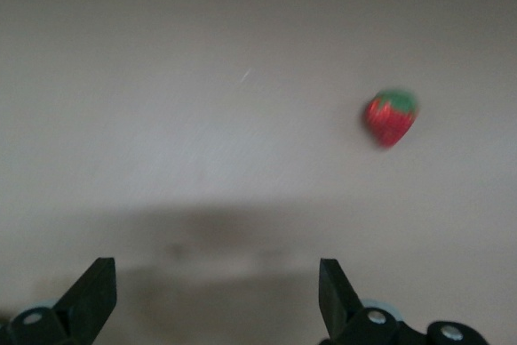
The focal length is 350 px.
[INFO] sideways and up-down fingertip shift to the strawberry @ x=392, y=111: Right: 11.0 centimetres, up: 7.2 centimetres
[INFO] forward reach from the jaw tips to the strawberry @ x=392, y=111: 6.7 centimetres
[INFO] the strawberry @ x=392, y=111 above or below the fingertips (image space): Above
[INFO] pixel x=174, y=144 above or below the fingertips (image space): Above
